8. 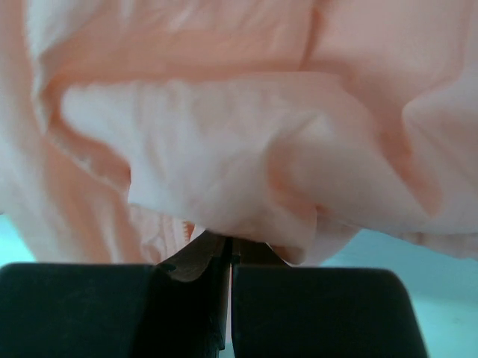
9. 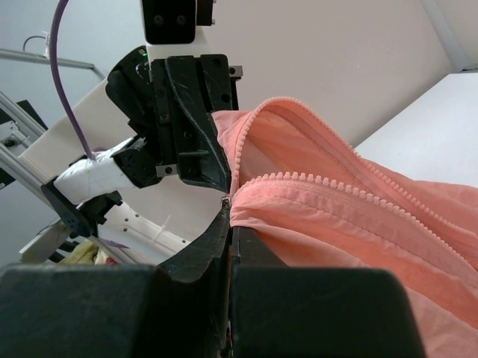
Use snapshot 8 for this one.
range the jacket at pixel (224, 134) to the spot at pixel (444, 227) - 95 millimeters.
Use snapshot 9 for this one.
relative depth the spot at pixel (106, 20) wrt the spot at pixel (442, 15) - 923 millimeters.
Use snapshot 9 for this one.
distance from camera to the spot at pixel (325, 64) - 762 millimeters.
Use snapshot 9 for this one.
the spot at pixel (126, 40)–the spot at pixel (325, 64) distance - 1402 millimeters.
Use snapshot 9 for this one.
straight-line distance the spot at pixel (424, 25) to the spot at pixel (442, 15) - 40 millimeters.
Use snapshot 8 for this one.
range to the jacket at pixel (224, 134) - 126 millimeters.
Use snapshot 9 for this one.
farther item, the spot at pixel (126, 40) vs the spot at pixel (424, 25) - The spot at pixel (126, 40).
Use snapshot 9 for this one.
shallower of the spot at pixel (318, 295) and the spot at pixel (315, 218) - The spot at pixel (318, 295).
